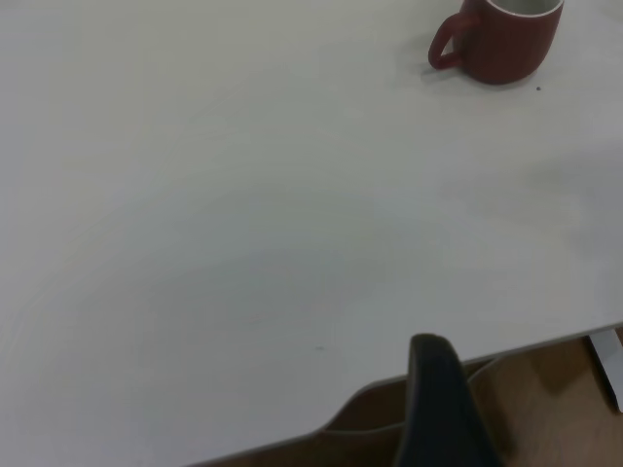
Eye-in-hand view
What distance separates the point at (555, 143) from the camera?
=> 0.561 metres
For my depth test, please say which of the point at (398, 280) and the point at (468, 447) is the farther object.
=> the point at (398, 280)
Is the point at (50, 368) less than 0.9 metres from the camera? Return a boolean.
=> true
